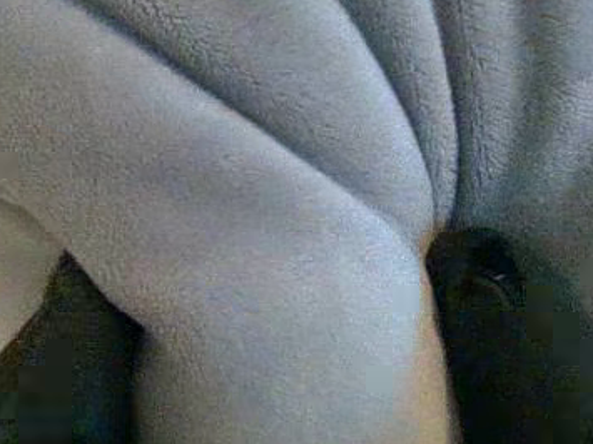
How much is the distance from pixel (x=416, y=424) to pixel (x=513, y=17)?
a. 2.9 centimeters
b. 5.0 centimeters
b
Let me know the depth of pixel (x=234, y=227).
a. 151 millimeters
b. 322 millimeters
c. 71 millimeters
c
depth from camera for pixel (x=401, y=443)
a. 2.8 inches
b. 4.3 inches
a
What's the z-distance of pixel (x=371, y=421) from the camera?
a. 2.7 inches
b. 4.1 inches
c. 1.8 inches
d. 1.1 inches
a
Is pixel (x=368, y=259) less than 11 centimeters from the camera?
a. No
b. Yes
b
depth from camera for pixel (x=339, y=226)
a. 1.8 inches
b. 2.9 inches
b
